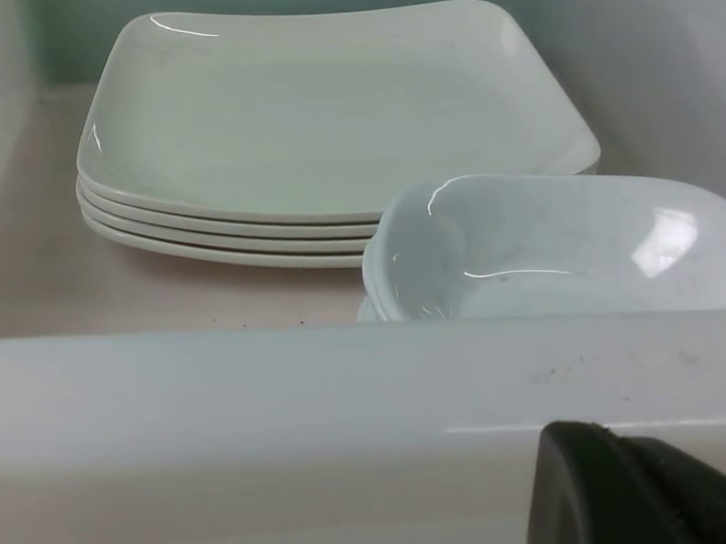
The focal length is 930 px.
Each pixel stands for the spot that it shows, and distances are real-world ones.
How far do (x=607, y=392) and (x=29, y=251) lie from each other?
329 millimetres

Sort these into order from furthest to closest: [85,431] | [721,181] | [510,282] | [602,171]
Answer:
[602,171] → [721,181] → [510,282] → [85,431]

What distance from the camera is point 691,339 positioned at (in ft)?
0.522

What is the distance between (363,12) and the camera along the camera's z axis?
0.568 meters

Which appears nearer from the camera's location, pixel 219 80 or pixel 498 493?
pixel 498 493

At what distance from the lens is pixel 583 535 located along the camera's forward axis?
9.2cm

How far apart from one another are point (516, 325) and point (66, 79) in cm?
49.1

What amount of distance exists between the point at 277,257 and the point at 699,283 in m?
0.161

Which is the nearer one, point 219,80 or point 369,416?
point 369,416

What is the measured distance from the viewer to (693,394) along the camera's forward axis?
0.492 ft

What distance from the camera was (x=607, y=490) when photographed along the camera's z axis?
0.100 meters

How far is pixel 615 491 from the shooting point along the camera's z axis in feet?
0.328

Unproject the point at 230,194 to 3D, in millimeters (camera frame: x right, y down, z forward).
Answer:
(-62, -37, 432)

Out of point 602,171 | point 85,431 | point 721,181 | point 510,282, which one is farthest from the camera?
point 602,171

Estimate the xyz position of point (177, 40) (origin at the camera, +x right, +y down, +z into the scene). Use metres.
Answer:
(-0.109, -0.137, 0.539)

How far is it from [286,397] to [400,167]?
32.1cm

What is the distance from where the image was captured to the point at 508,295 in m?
0.319

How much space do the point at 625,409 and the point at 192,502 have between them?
67mm

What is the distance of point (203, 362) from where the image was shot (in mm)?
146

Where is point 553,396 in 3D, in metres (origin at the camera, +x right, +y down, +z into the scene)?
(0.029, 0.019, 0.147)

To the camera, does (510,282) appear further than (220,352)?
Yes

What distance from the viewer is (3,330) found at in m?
0.369
